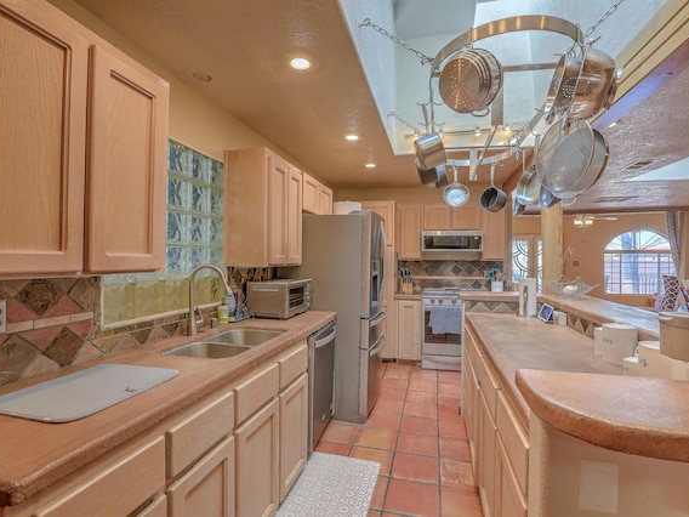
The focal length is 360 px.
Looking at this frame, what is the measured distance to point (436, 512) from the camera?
6.37 ft

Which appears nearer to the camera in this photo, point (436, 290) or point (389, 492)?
point (389, 492)

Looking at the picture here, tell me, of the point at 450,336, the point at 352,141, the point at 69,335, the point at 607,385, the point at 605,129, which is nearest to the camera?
the point at 607,385

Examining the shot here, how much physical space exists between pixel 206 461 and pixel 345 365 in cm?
183

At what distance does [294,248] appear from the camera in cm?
290

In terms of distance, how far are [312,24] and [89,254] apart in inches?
51.6

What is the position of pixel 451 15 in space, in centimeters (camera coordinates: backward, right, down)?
(-377, 111, -253)

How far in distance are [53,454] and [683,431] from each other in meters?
1.20

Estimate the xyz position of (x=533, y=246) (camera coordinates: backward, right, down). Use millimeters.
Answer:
(-8894, 4601, -283)

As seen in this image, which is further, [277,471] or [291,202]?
[291,202]

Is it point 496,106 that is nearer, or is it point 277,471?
point 496,106

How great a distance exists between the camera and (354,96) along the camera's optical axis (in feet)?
7.55

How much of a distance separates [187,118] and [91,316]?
4.17 ft

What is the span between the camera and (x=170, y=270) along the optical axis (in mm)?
2053

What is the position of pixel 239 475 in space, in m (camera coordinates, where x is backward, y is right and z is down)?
(-1.49, -0.44, 0.90)

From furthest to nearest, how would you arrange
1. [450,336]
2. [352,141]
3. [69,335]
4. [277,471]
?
[450,336], [352,141], [277,471], [69,335]

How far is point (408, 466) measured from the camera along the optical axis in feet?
7.77

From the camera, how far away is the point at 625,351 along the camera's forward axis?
1524mm

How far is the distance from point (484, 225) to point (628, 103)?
9.08 feet

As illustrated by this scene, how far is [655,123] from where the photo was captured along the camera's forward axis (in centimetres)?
232

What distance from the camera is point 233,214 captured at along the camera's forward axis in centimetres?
254

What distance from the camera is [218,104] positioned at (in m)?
2.44

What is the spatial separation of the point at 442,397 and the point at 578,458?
2.96m
